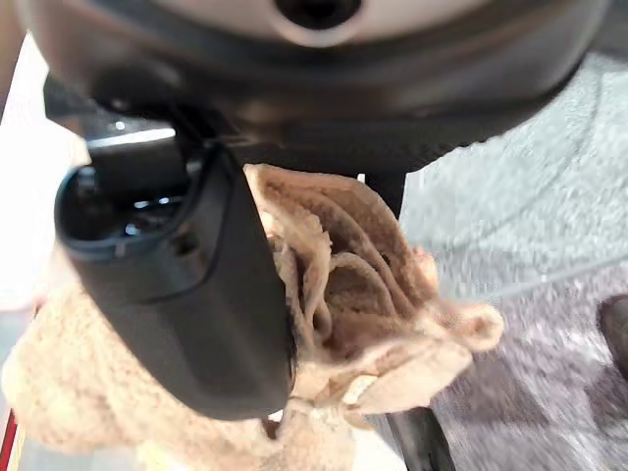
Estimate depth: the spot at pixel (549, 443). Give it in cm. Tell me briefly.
Roughly 38.3 centimeters.
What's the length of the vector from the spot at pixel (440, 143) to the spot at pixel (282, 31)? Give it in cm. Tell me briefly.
Roughly 3.8 centimeters in a straight line.
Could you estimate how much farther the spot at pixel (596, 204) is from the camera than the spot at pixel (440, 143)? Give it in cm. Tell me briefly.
By about 34.8 centimeters.
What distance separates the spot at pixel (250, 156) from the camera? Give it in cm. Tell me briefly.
It's about 7.1 centimeters away.
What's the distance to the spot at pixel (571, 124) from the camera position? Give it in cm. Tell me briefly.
44.9 centimeters, roughly.
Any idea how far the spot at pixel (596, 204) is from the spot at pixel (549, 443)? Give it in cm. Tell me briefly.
Straight line: 32.9 centimeters.
